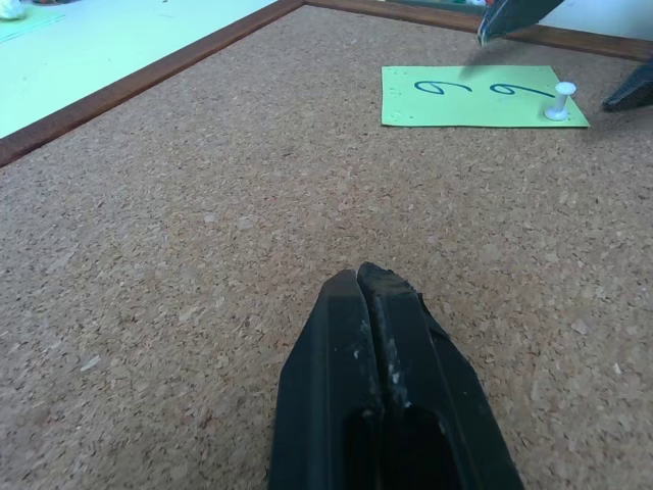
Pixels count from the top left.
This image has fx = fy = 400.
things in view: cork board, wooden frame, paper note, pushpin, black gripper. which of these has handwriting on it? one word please note
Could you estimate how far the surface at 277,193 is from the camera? Its depth is about 136 mm.
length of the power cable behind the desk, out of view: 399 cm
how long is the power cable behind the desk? it's 399 cm
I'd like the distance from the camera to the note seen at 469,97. 167 mm from the camera.
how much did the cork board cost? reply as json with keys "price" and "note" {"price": null, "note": "can't tell the price from a photo"}
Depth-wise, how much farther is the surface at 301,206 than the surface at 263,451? Something like 47 mm.
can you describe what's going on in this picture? a black gripper with its jaws closed is over a brown cork board with a wooden frame. near the far side, a yellow-green slip of paper with handwritten marks is held by a white pushpin. other dark pointed shapes poke in at the upper right.
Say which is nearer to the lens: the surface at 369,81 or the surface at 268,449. That's the surface at 268,449.
